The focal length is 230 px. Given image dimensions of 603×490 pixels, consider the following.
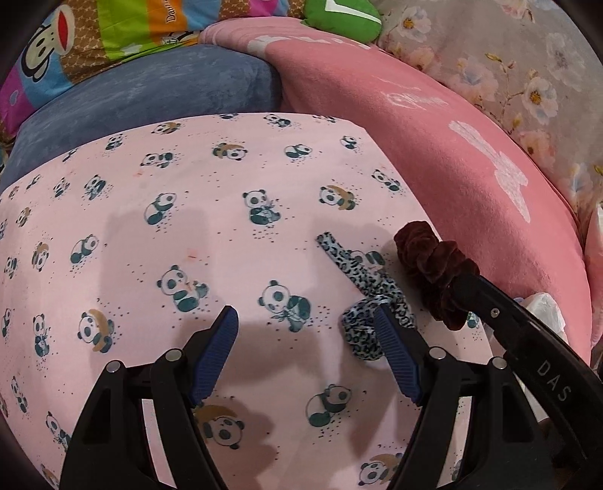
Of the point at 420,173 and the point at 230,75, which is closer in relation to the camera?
the point at 420,173

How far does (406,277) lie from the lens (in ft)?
0.591

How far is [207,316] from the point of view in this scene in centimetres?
12.9

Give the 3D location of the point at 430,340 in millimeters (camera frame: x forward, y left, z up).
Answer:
(155, -98, -74)

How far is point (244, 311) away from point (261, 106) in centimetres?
52.3

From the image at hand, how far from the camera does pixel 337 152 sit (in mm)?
246

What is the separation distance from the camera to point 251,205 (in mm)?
179

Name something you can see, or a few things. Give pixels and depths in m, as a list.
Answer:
- leopard-print scrunchie (362, 327): 0.141 m

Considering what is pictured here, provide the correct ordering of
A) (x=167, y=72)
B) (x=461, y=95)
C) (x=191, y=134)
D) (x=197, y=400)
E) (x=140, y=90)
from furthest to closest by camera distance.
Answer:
(x=461, y=95) → (x=167, y=72) → (x=140, y=90) → (x=191, y=134) → (x=197, y=400)

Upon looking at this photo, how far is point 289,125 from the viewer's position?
25.6cm

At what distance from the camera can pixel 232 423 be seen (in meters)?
0.100

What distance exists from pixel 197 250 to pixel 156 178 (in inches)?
3.52

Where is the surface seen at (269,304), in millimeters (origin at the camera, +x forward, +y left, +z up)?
(144, 24, -37)

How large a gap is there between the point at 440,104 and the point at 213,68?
20.19 inches

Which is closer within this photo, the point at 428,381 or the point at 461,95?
the point at 428,381

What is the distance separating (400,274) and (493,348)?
0.590 feet

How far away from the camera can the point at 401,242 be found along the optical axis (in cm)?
15.7

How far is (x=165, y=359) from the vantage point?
6.6 cm
